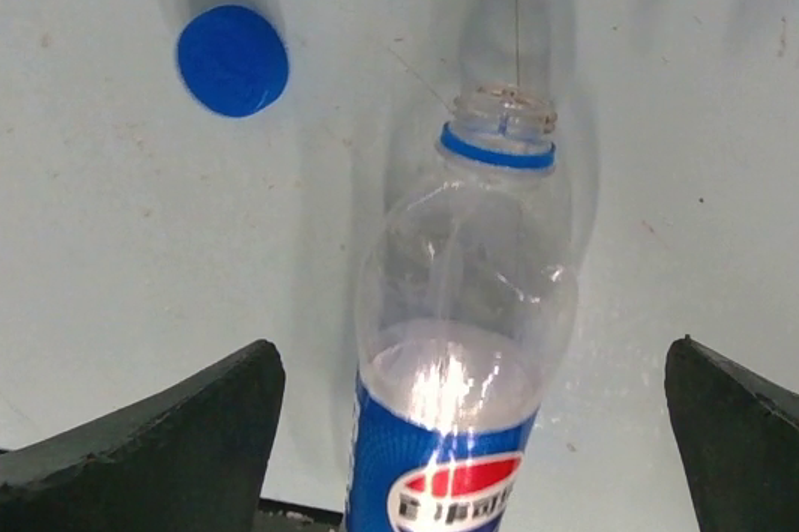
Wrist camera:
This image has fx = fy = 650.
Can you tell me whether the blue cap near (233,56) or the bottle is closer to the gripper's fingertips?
The bottle.
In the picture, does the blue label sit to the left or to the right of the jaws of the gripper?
Left.
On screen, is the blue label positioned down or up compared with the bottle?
Down.
